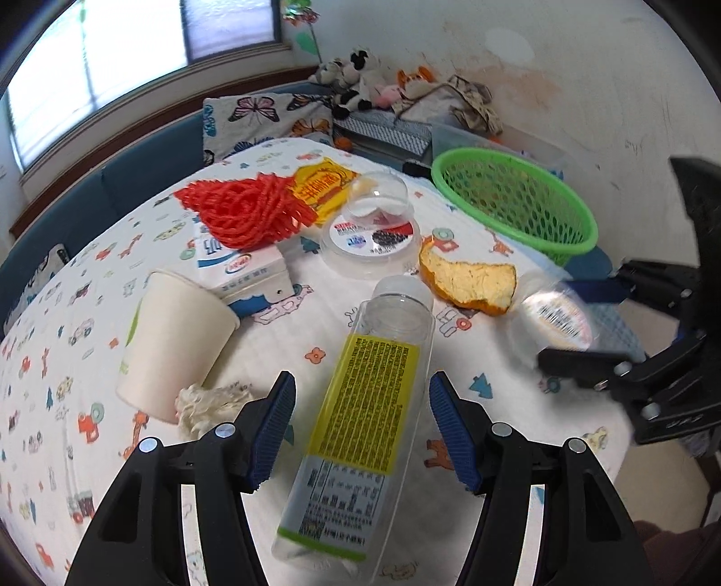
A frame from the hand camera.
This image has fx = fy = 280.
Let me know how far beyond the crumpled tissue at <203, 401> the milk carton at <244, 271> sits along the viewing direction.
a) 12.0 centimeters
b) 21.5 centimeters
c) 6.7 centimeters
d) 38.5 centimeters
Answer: c)
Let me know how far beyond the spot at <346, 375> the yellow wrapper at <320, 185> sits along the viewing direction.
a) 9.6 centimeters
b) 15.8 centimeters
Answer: b)
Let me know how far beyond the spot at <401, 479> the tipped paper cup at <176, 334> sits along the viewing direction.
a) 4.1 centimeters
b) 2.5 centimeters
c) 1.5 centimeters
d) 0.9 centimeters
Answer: a)
